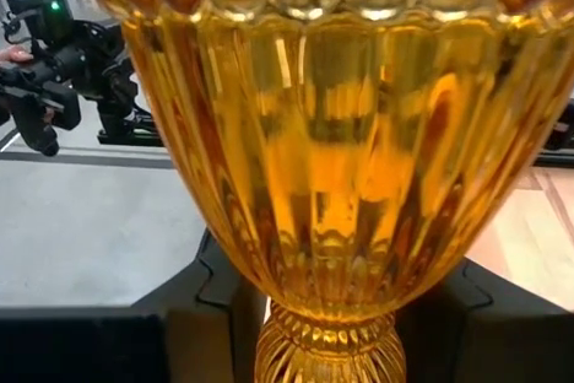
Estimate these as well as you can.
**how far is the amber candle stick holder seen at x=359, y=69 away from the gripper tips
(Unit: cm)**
6.6 centimetres

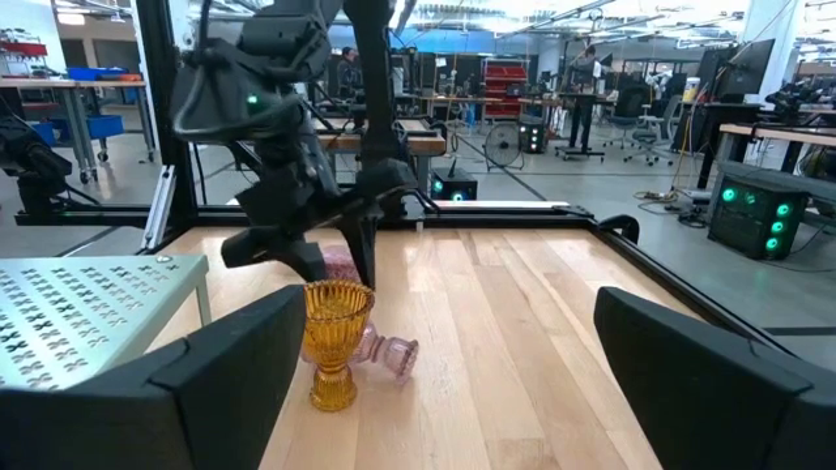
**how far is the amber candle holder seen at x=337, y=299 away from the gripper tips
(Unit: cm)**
22.9 centimetres

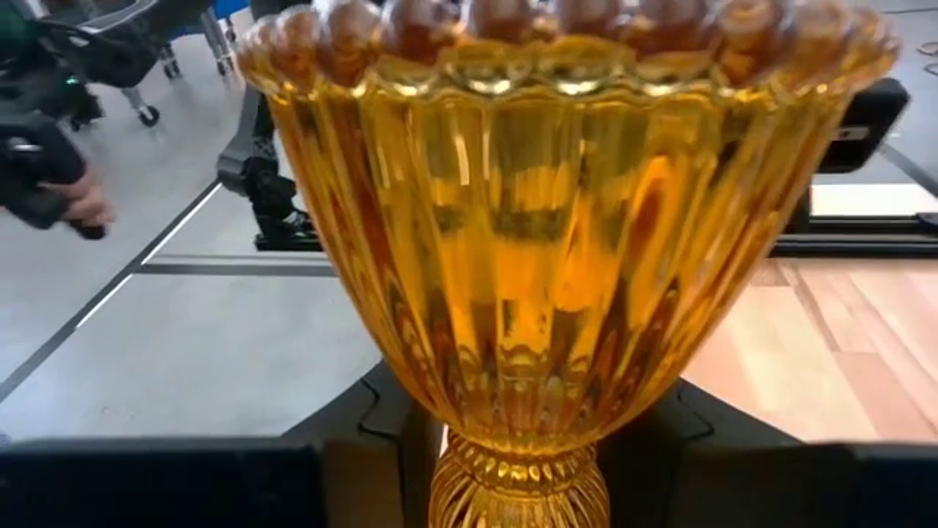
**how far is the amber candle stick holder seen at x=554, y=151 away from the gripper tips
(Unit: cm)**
6.6 centimetres

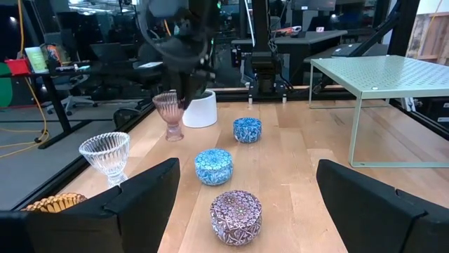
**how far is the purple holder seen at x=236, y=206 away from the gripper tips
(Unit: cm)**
18.2 centimetres

